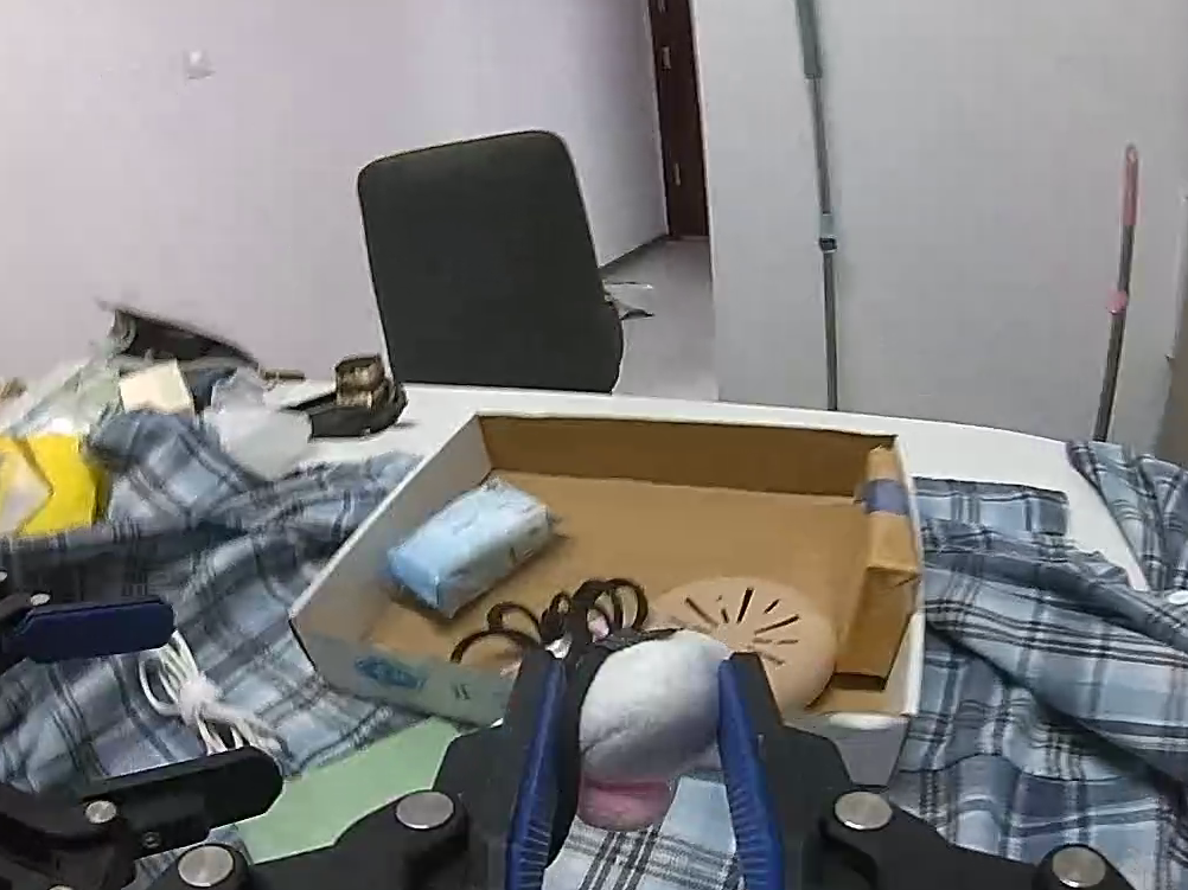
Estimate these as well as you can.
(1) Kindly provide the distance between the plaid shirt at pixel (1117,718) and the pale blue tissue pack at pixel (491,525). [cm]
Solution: Best guess: 28.0 cm.
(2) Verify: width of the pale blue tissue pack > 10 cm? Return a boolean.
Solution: False
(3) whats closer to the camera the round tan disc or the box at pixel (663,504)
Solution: I'd say the round tan disc.
